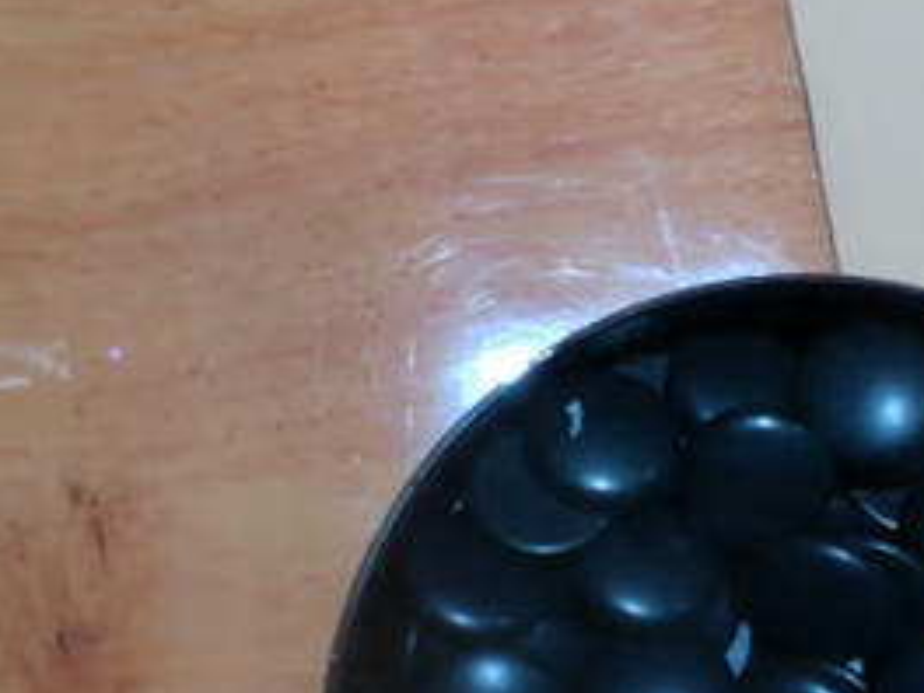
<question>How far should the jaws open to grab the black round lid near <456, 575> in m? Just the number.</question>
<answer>0.014</answer>
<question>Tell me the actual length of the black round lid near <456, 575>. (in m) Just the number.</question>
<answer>0.021</answer>
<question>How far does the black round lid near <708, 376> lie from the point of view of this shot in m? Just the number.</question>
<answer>0.221</answer>
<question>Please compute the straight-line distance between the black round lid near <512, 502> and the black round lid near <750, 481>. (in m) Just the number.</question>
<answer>0.033</answer>
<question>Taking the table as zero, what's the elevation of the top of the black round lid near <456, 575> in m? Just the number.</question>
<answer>0.039</answer>
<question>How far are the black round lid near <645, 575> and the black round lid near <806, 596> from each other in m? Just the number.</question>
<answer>0.023</answer>
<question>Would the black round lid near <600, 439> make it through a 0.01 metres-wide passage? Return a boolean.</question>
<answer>false</answer>
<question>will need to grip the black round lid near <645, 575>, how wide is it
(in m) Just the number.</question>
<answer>0.018</answer>
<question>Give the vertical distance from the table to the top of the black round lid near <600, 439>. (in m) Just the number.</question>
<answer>0.039</answer>
